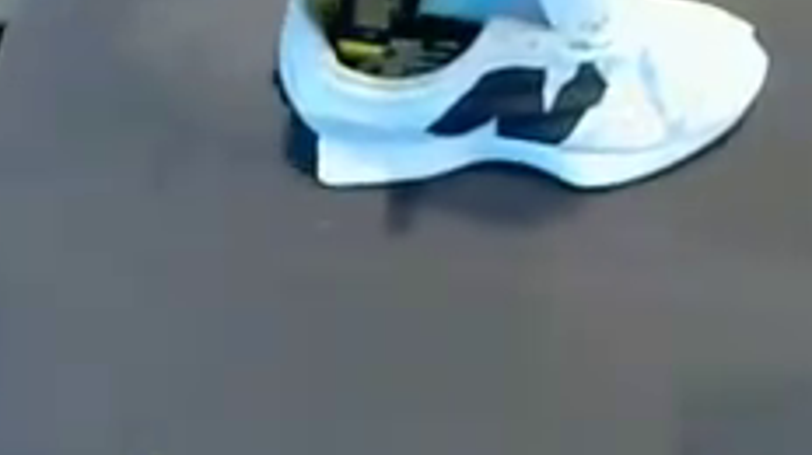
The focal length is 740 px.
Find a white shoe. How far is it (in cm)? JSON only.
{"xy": [589, 82], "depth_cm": 39.2}
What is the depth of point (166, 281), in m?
0.428
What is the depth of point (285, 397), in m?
0.396
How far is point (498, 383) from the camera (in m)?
0.394
